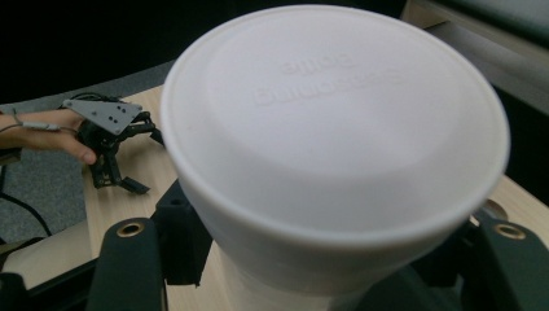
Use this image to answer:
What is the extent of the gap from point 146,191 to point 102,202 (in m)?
0.069

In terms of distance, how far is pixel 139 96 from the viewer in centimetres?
61.7

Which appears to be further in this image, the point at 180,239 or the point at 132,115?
the point at 132,115

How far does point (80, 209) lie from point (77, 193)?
89mm

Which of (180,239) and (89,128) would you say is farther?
(89,128)

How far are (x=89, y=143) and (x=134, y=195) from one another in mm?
102

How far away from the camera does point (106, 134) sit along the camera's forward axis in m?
0.406

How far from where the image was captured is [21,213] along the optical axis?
118.7 cm

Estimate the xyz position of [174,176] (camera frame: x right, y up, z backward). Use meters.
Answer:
(-0.170, -0.037, -0.478)

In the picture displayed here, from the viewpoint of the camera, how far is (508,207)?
436 millimetres

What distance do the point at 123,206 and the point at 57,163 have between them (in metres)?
1.167

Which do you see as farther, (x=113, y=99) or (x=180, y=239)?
(x=113, y=99)

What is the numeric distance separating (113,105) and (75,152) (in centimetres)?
8.5

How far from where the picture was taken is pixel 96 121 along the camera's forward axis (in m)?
0.386

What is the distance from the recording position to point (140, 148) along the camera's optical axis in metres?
0.518

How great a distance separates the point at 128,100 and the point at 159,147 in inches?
6.61

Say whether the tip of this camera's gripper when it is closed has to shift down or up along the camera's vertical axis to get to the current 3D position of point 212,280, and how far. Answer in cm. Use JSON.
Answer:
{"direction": "down", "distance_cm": 15.7}

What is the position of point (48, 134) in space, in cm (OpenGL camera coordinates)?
(-32.9, 3.1, -40.7)

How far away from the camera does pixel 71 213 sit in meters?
1.150

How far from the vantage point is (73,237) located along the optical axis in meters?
0.463

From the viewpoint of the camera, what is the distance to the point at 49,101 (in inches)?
59.86

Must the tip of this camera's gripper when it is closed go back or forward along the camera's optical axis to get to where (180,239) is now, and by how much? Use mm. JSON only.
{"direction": "back", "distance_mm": 36}

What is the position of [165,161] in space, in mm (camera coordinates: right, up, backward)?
(-193, -11, -499)

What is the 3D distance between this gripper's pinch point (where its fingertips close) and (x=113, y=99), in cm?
39.7

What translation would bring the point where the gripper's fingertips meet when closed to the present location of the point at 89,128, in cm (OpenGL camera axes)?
(-26.9, 4.4, -28.2)
